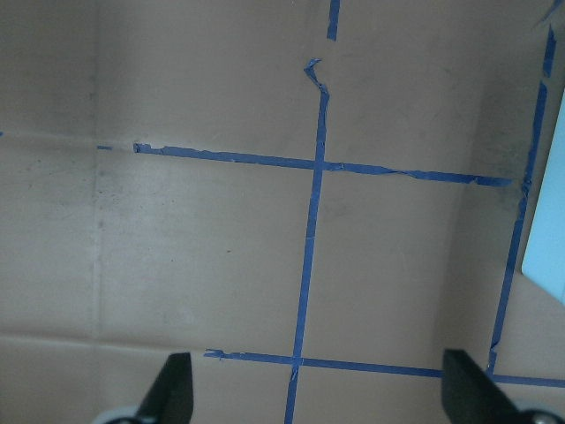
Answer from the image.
Compute the depth of the spot at (321, 291) in camera coordinates. [mm]
=> That's 487 millimetres.
Compute the depth of the spot at (302, 146) in camera coordinates. [mm]
=> That's 458 millimetres.
Compute the depth of the spot at (418, 269) in camera coordinates. [mm]
=> That's 481 millimetres.
Compute the depth of the spot at (369, 210) in camera coordinates. [mm]
=> That's 470 millimetres.
